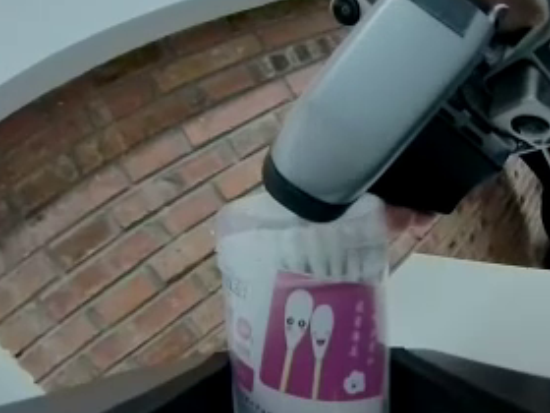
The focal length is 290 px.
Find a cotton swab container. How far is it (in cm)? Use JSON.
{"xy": [303, 286], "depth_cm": 7.0}
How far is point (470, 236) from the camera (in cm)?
88.4
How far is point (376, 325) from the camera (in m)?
0.076
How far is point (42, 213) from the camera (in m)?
0.391
